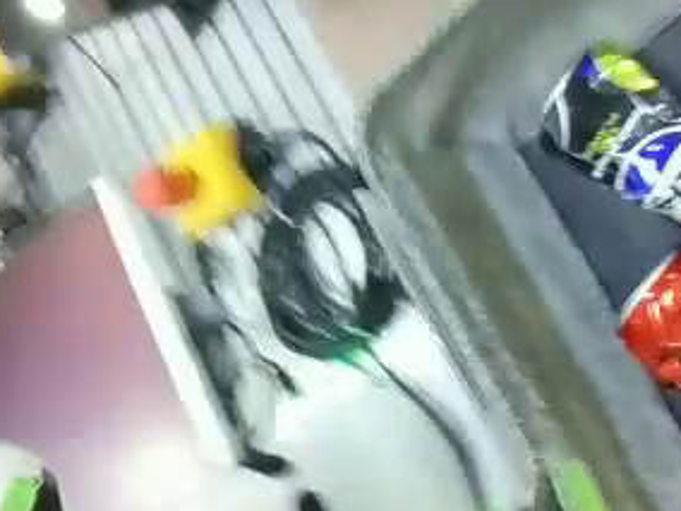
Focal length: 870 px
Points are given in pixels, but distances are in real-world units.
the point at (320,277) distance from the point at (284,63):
174 mm
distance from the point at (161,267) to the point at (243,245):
89 mm
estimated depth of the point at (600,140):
327 mm
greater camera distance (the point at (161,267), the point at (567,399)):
The point at (161,267)
